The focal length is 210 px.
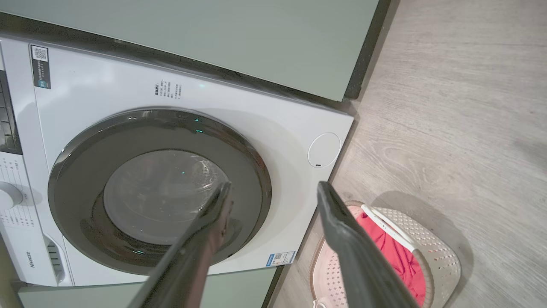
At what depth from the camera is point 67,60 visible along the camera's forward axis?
0.353 meters

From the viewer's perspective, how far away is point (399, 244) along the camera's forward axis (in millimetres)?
412

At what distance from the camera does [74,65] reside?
35.9 cm

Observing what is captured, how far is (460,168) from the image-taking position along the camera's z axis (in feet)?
1.245

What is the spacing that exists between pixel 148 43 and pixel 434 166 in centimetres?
61.6

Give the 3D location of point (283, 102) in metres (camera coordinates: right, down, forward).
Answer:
(0.027, -0.123, 0.513)

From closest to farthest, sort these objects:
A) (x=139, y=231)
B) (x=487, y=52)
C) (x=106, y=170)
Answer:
(x=487, y=52) → (x=106, y=170) → (x=139, y=231)

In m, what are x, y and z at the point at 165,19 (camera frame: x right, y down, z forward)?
(-0.201, -0.249, 0.386)

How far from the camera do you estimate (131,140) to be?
16.24 inches

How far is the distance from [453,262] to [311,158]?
37.1 cm

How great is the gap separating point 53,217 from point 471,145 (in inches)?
33.18

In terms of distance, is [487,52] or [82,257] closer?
[487,52]

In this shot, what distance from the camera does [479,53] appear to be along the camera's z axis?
36.6 cm

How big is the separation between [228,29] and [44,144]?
0.429 metres

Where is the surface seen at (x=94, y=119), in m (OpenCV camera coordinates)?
(-0.348, -0.065, 0.401)

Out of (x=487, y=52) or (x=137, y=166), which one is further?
(x=137, y=166)

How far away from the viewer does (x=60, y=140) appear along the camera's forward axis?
1.301ft

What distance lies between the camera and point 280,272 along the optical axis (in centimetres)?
86.4

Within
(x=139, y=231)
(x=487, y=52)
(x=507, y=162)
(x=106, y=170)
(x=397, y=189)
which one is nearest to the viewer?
(x=507, y=162)

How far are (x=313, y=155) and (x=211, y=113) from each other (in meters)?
0.307

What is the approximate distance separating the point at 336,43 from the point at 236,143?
1.129ft

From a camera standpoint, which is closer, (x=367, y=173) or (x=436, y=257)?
(x=436, y=257)

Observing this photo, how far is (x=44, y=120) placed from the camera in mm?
375
